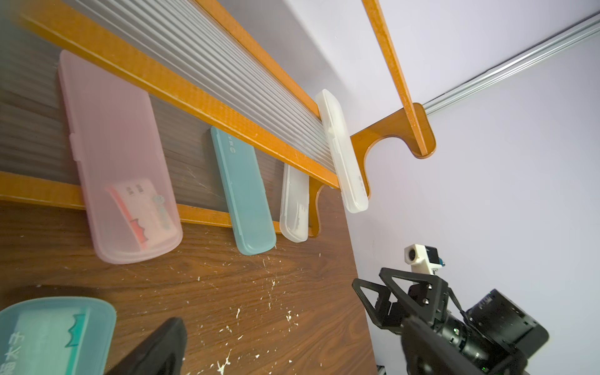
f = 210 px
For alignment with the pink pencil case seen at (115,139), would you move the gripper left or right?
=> Left
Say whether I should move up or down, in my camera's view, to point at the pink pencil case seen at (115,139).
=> Up
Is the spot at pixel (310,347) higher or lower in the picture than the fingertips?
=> Lower
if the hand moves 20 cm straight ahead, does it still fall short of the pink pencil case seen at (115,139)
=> No
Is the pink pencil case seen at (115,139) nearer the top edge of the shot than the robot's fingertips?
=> Yes
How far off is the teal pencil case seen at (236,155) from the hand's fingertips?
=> Around 31.1 cm
